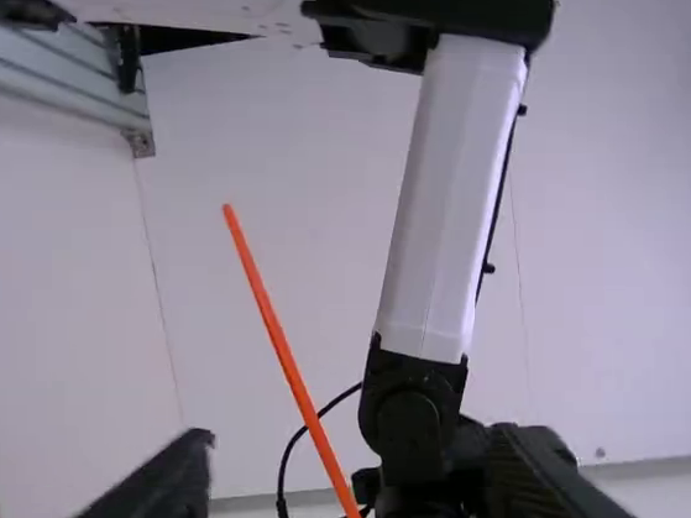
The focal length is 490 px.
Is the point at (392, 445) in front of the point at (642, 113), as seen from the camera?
yes
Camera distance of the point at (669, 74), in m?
0.745 m
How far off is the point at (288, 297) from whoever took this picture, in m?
0.814 m
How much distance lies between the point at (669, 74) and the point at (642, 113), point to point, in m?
0.068 m
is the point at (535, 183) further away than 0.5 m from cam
yes
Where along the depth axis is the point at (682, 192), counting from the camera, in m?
0.758 m
